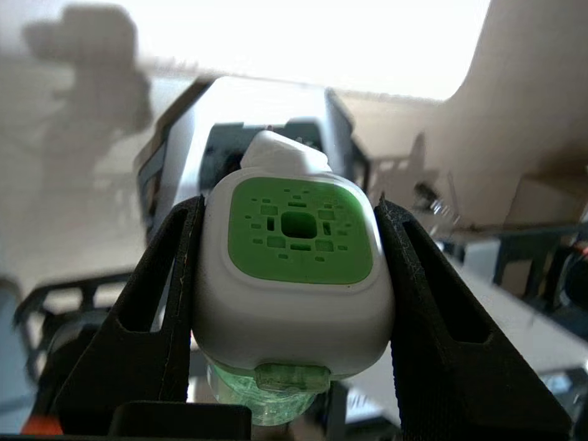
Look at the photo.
hey which is further back, pixel (488, 135) or pixel (91, 229) pixel (488, 135)
Tell me the distance from the viewpoint to pixel (396, 35). (in cm) 42.6 cm
How far back from the lens is pixel (93, 175) in cm? 104.6 cm
camera to pixel (494, 53) distance pls
(in cm) 123.8 cm
please estimate depth for pixel (405, 151)
(in cm) 128.3 cm
